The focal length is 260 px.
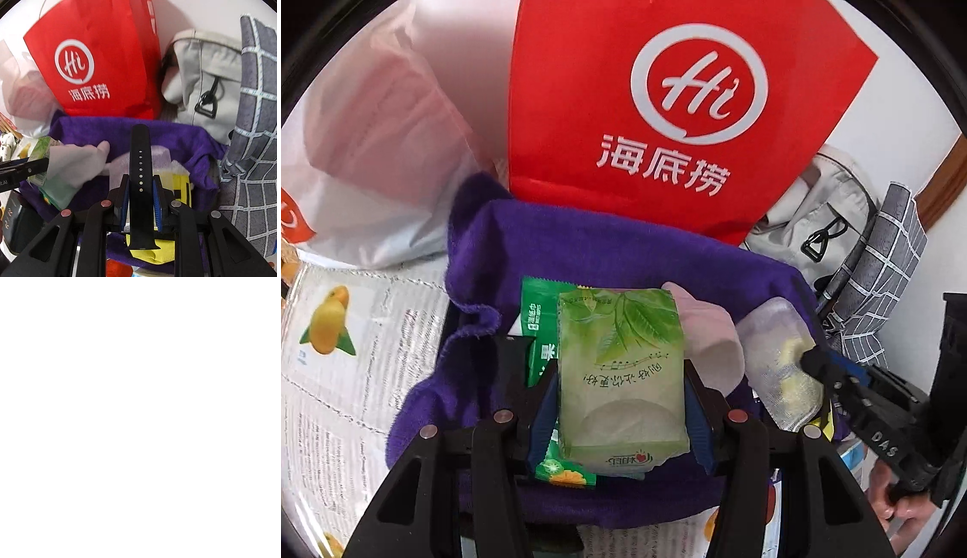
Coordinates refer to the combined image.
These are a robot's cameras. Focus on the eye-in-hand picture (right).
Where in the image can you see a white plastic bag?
(375, 141)

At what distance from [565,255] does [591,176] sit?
0.210 feet

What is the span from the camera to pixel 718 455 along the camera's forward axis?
64 mm

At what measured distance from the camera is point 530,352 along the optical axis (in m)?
0.135

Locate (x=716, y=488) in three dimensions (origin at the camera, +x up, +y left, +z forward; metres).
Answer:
(-0.126, -0.064, 0.133)

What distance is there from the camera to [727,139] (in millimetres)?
141

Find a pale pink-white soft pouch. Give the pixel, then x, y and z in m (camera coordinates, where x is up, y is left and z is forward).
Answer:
(709,339), at (-0.022, -0.049, 0.137)

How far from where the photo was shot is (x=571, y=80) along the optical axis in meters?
0.111

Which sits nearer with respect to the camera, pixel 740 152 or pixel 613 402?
pixel 613 402

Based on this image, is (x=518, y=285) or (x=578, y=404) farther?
(x=518, y=285)

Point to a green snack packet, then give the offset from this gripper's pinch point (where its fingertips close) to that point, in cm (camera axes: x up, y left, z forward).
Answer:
(538,325), offset (2.0, 4.3, 0.5)

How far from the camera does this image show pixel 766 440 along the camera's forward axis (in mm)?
61

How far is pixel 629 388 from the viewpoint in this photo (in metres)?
0.095

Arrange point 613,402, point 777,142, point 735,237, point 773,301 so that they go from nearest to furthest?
point 613,402 < point 777,142 < point 773,301 < point 735,237

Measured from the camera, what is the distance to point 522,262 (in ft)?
0.631

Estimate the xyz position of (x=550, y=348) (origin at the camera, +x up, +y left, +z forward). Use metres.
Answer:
(-0.027, 0.037, 0.136)

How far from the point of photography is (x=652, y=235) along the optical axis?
21.0 centimetres

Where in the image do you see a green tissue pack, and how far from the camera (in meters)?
[621,378], 0.096 meters

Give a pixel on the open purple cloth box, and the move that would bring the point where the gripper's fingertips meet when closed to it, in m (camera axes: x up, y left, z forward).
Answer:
(581, 253), offset (0.070, 0.030, 0.073)

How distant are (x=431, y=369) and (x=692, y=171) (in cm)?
23.2

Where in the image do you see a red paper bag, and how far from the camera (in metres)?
(666,107), 0.126 metres

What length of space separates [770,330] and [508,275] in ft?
0.694

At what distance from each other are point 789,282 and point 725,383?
0.178 meters
